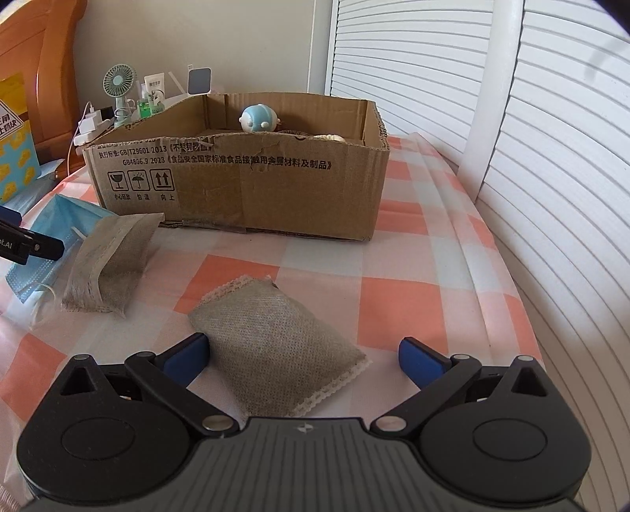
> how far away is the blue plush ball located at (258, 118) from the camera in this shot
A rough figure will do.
342 mm
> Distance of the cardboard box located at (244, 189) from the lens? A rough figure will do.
201 mm
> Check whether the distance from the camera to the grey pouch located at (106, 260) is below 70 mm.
no
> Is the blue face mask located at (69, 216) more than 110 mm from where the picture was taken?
yes
